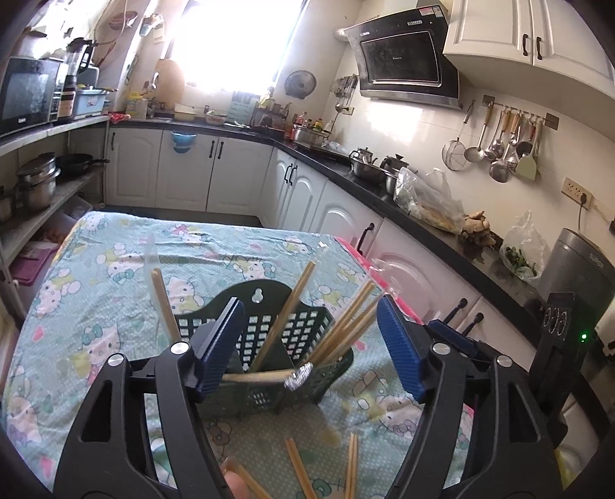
Q: Is the camera closer to the spot at pixel (x=195, y=85) than to the spot at pixel (x=430, y=395)?
[A] No
[B] Yes
A: A
Q: What's the camera's distance to the spot at pixel (x=378, y=438)?
[A] 3.4 feet
[B] 0.4 feet
[C] 0.8 feet
[D] 1.6 feet
A: C
Q: Of the spot at pixel (x=235, y=81) and the spot at pixel (x=270, y=425), is the latter farther from the camera?
[A] No
[B] Yes
A: A
Q: Camera-to-spot at pixel (x=297, y=212) range?
[A] 4.2 feet
[B] 1.3 feet
[C] 2.3 feet
A: A
Q: Can you measure the spot at pixel (x=233, y=99) to the spot at pixel (x=235, y=81)?
[A] 0.7 feet
[B] 1.1 feet
[C] 0.4 feet
A: A
Q: Find the depth of the spot at pixel (x=233, y=99).
[A] 5.8 feet
[B] 2.9 feet
A: A
Q: What's the as-the-crow-flies distance from the spot at pixel (x=270, y=425) to the spot at pixel (x=378, y=438)?
[A] 0.2 feet
[B] 0.8 feet
[C] 0.5 feet
[D] 0.3 feet
A: C
